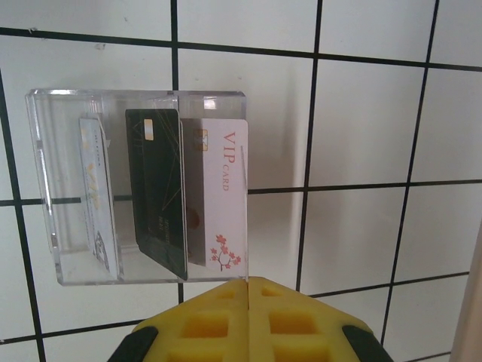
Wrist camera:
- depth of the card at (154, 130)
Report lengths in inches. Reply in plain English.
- That's 6.0 inches.
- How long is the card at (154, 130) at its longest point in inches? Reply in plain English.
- It comes to about 3.4 inches.
